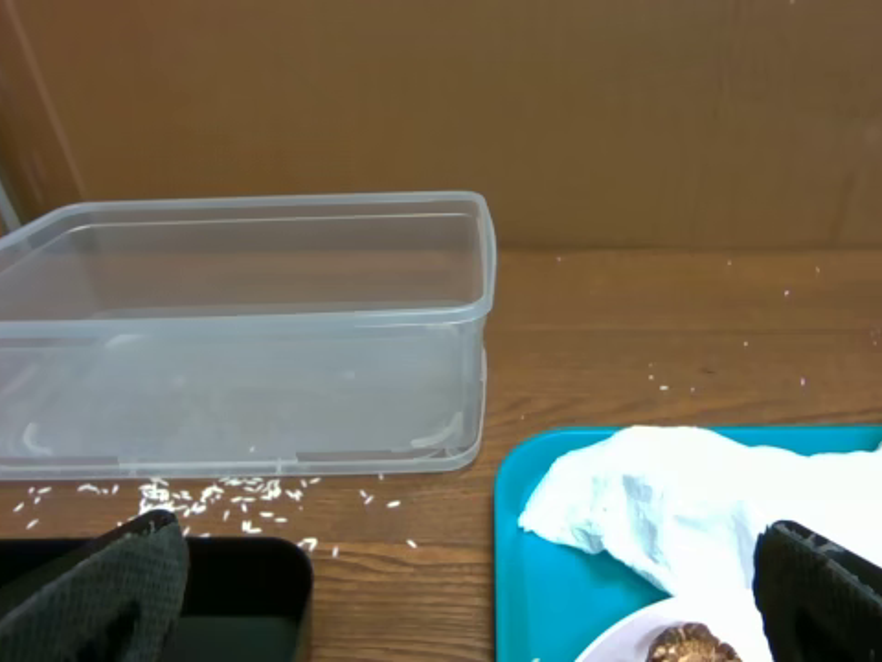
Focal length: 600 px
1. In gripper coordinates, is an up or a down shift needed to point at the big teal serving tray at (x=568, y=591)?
down
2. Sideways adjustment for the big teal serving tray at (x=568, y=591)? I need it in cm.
right: 4.3 centimeters
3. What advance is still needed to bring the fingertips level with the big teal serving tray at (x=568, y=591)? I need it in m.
0.119 meters
